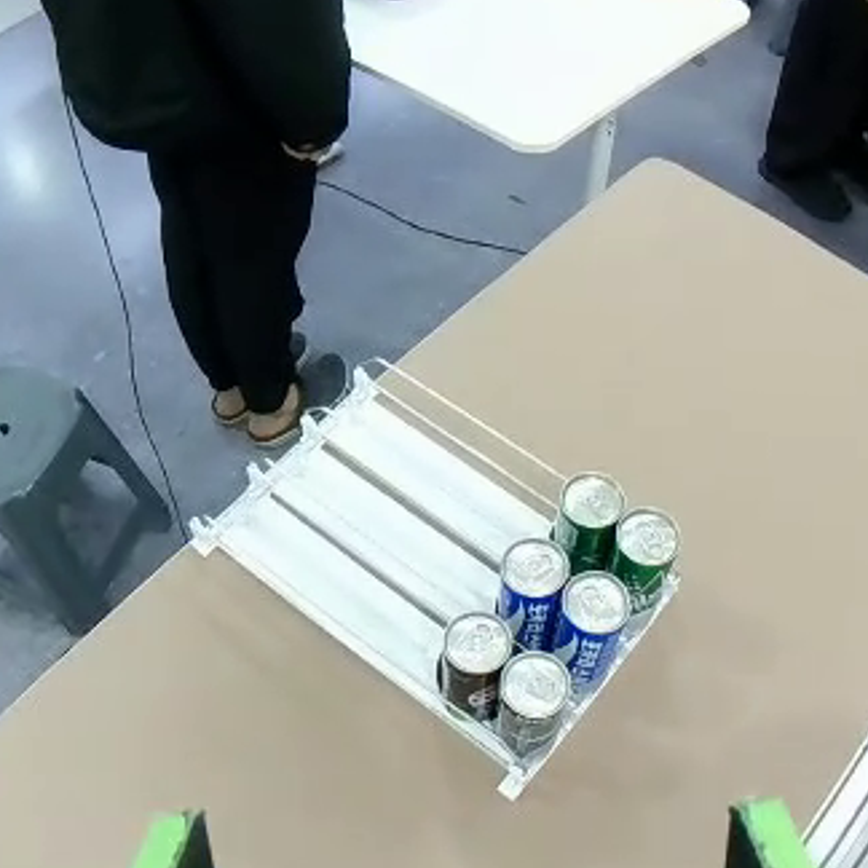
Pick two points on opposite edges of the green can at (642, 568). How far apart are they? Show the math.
Physical size ≈ 8.3 cm
Opposite edges: (637, 612), (650, 511)
Size in pixels = √((650 − 637)² + (612 − 511)²) = 102 px
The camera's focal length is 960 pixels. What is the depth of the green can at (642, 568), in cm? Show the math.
Distance = focal length × physical size / size in pixels = 960 × 8.3 / 102 = 78.1 cm
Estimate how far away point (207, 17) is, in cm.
103.3
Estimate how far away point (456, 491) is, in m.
0.912
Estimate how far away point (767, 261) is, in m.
1.093
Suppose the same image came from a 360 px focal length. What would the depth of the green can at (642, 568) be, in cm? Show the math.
Distance = focal length × physical size / size in pixels = 360 × 8.3 / 102 = 29.3 cm
